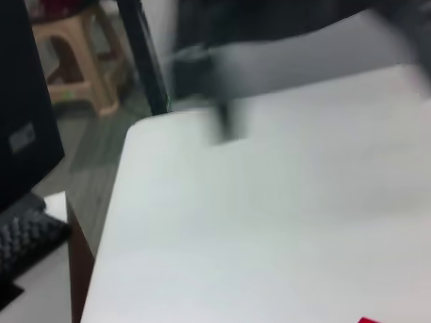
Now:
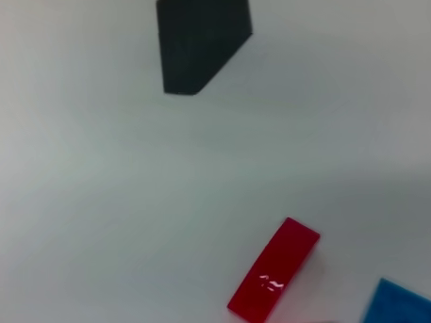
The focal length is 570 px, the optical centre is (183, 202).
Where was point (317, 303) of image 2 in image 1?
out of view
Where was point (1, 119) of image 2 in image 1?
[190, 289]
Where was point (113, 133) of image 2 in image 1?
[254, 287]
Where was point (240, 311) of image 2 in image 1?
out of view
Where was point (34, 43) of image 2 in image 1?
[201, 245]
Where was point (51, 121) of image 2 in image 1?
[217, 285]
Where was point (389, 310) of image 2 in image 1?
out of view
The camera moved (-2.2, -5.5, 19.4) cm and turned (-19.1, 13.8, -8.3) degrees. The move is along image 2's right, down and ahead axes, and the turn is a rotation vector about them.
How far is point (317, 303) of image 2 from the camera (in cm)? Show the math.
Same point in image 1: out of view, so can't triangulate
Depth ≈ 22.9 cm
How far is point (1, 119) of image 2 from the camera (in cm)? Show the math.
Same point in image 1: (190, 289)
Lens distortion: small
Without the rotation = (190, 289) rotated by (19.1, -13.8, 8.3) degrees = (50, 86)
Disparity in x = 50 - 1 = 49 px
Pixels from centre = 50 - 183 = -133 px
Depth = (focal length × move right - pixels from centre × move ahead) / disparity = (570 × (-2.2) - (-133) × 19.4) / 49 = (-1254 - (-2580.2)) / 49 = 1326.2 / 49 = 27.1 cm
